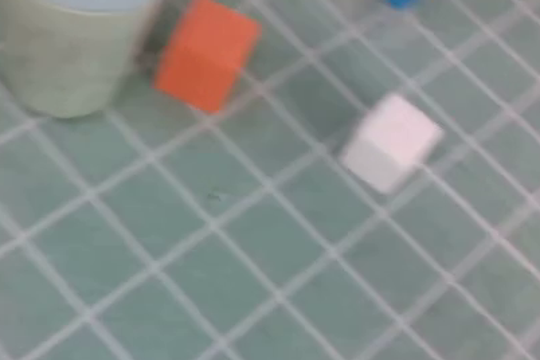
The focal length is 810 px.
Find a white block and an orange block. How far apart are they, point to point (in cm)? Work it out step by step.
White block: at (391, 141), depth ≈ 40.8 cm
Orange block: at (207, 54), depth ≈ 40.7 cm
Gap in the image plane ≈ 10.2 cm
Depth gap = 40.8 - 40.7 = 0.1 cm
Distance = sqrt(gap in the image plane^2 + depth gap^2) = sqrt(10.2^2 + 0.1^2) = 10.2 cm
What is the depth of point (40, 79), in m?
0.380
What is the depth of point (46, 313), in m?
0.360
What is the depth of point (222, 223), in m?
0.400
